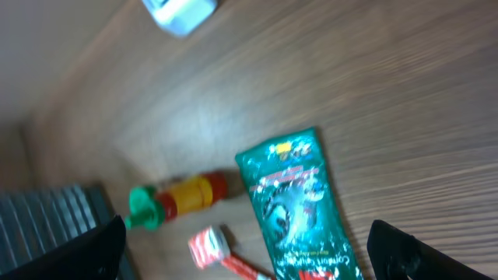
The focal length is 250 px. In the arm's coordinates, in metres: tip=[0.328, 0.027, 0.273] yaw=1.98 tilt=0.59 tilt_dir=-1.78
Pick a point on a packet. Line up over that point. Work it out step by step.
Packet: pixel (282, 166)
Going straight down, the gripper lands at: (347, 147)
Gap right in the picture ~ -0.089 m
Gap up in the picture ~ -0.032 m
Picture right, in the arm's axes = (cos(yaw), sin(yaw)) = (cos(1.98), sin(1.98)) = (-0.398, 0.917)
Picture up, in the arm's axes = (-sin(yaw), cos(yaw)) = (-0.917, -0.398)
Move = gap right * picture right + gap up * picture up = -0.089 * (-0.398, 0.917) + (-0.032) * (-0.917, -0.398) = (0.065, -0.069) m
New position = tip + move = (0.328, 0.027) + (0.065, -0.069) = (0.393, -0.042) m
Distance to move = sqrt(0.065**2 + (-0.069)**2) = 0.095 m
Lined up before moving (within 0.02 m)? 0.095 >= 0.02, so no
